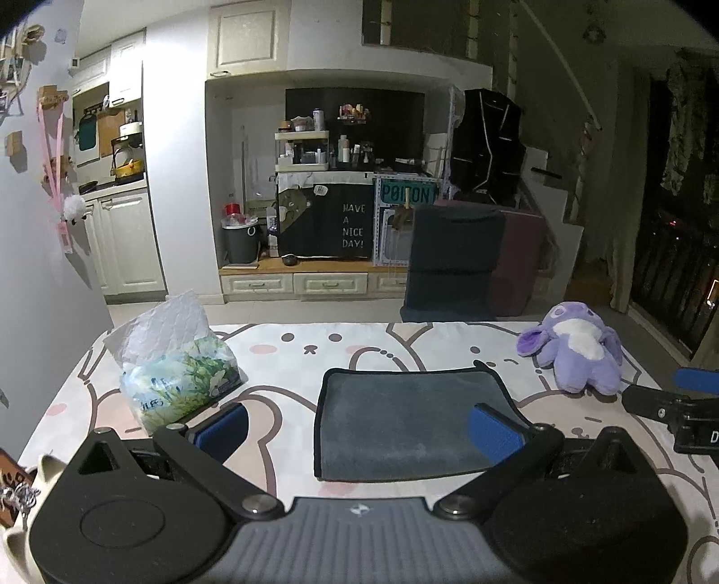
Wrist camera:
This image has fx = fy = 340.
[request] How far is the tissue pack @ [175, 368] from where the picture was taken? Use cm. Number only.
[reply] 40.1
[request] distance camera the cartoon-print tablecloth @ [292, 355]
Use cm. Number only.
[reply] 56.5
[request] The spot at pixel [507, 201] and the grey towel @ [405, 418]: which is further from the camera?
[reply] spot at pixel [507, 201]
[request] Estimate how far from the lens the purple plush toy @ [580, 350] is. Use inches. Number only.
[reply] 19.3
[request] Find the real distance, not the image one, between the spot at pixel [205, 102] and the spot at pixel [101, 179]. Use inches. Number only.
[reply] 48.1
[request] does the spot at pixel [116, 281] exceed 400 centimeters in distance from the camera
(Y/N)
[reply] N
